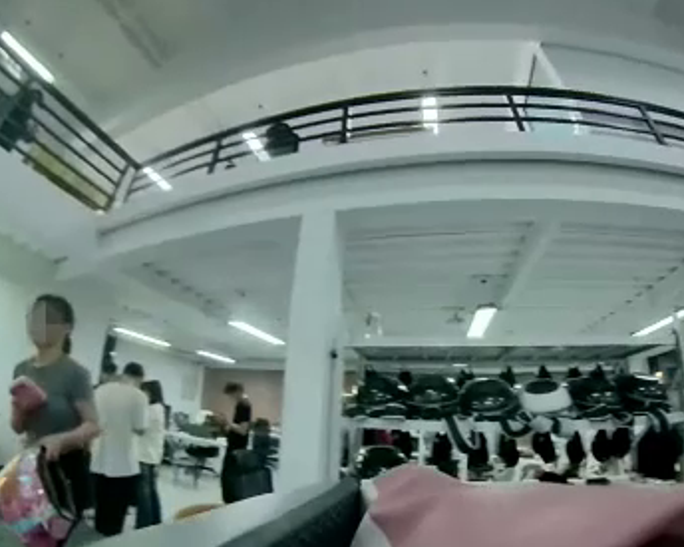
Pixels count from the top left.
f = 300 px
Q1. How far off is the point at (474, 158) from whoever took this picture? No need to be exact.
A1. About 171 centimetres.

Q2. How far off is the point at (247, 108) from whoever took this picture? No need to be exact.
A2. About 534 centimetres.

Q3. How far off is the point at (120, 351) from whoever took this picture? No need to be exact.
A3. About 560 centimetres.

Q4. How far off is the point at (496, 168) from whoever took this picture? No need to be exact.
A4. About 168 centimetres.

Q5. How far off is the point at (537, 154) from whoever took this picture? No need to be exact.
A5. About 158 centimetres.

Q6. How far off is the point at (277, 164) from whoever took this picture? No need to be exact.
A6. About 204 centimetres.

